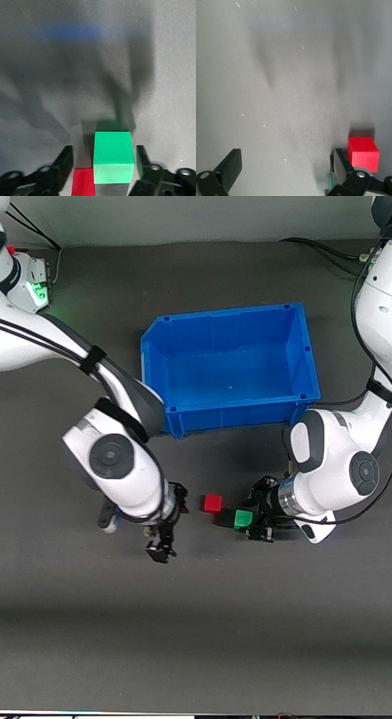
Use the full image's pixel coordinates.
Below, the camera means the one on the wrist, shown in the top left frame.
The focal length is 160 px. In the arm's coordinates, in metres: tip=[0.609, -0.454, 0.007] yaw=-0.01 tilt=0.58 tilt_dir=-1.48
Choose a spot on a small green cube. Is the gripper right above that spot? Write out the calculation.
Small green cube: at (112, 157)
Spot straight below the gripper: (104, 159)
Offset right in the image ≈ 0.008 m
Offset up in the image ≈ 0.029 m
Image right, in the arm's axes = (cos(yaw), sin(yaw)) = (cos(-0.01), sin(-0.01)) = (1.000, -0.010)
Image up, in the arm's axes = (-sin(yaw), cos(yaw)) = (0.010, 1.000)
Move = offset right × image right + offset up × image up = 0.008 × (1.000, -0.010) + 0.029 × (0.010, 1.000) = (0.008, 0.029) m
Goal = tip + move = (0.609, -0.454) + (0.008, 0.029) = (0.617, -0.425) m
Distance to move = √(0.008² + 0.029²) = 0.030 m
Lined up (within 0.02 m)? 0.030 ≥ 0.02, so no
